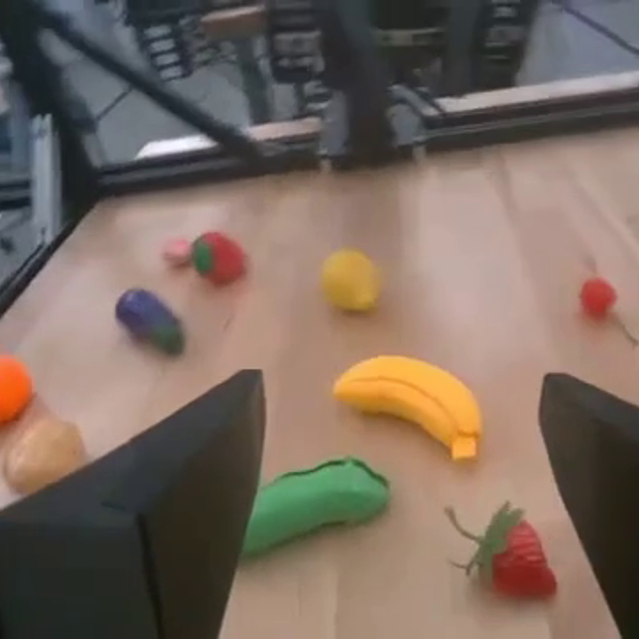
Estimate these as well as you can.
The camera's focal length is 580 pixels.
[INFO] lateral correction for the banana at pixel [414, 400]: right
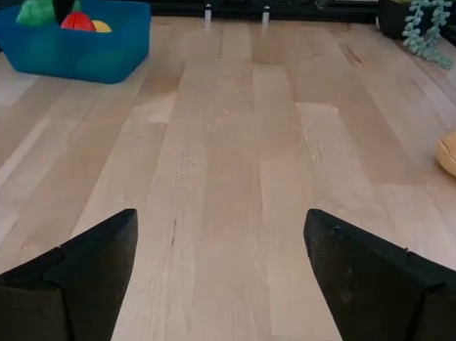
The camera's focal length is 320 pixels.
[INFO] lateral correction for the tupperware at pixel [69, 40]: left
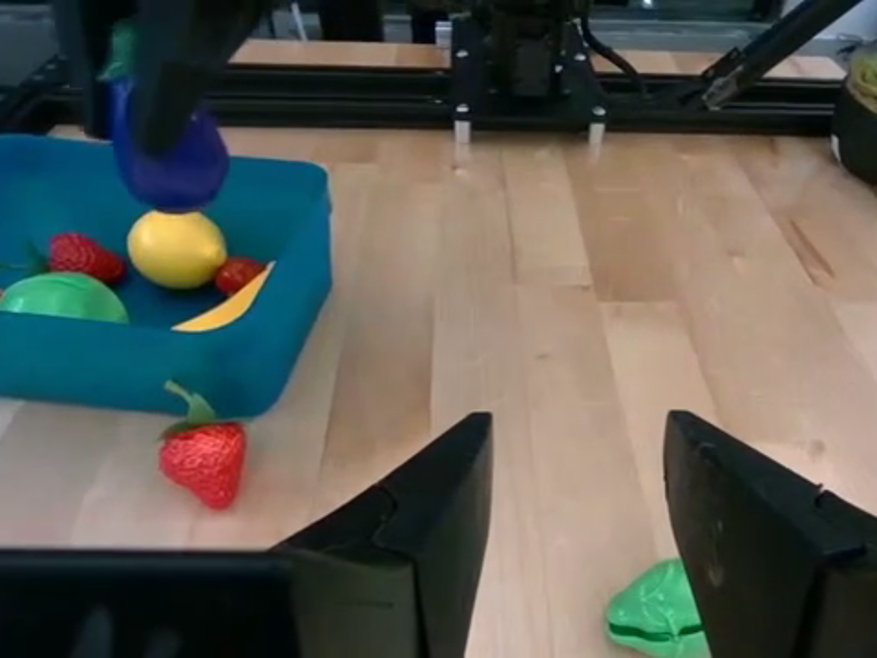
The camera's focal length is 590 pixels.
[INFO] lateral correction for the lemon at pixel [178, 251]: left
